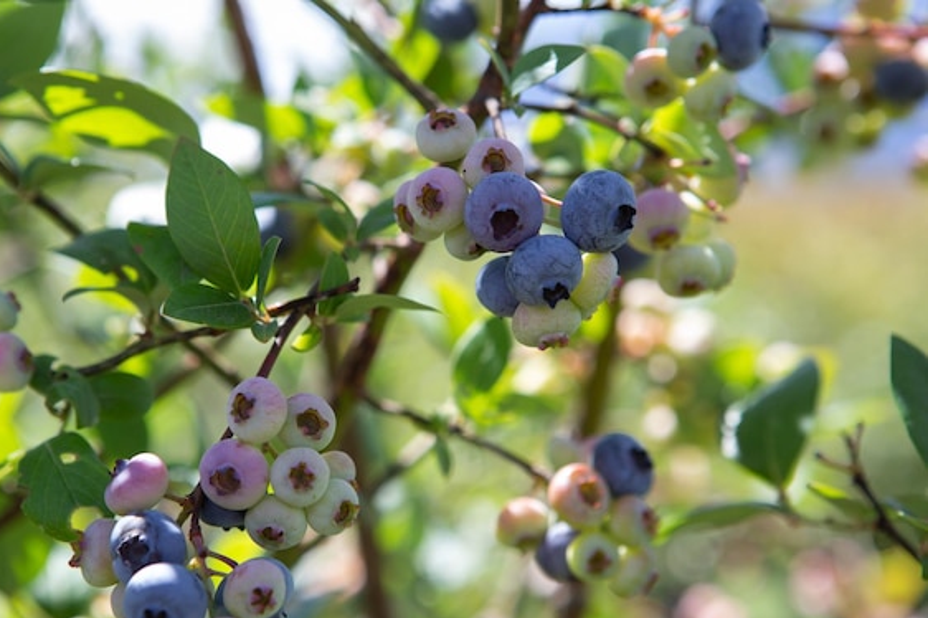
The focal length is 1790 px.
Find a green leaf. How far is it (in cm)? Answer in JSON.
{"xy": [109, 111], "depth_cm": 40.3}
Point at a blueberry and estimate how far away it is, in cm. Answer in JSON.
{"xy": [598, 210], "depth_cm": 31.9}
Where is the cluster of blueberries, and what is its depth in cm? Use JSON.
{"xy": [591, 518], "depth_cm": 38.8}
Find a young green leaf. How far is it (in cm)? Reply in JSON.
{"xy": [212, 218], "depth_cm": 34.0}
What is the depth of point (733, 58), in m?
0.384
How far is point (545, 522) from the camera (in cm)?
41.1
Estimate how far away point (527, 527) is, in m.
0.408
